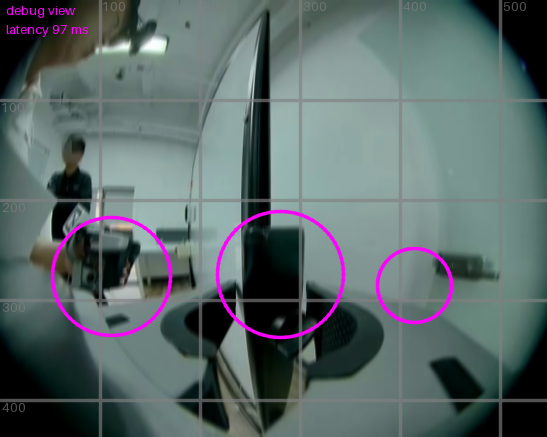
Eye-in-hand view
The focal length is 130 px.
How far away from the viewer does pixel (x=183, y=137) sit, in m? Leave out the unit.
1.99
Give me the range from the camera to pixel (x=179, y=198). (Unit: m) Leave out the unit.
2.18
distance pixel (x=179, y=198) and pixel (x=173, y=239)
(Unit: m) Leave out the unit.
0.79
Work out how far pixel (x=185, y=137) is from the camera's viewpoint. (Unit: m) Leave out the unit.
2.01
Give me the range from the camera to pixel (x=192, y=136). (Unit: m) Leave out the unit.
2.08
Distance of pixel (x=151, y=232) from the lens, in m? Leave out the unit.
1.84
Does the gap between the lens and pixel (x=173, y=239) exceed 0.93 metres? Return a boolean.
True
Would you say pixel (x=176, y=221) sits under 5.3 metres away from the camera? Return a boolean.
True
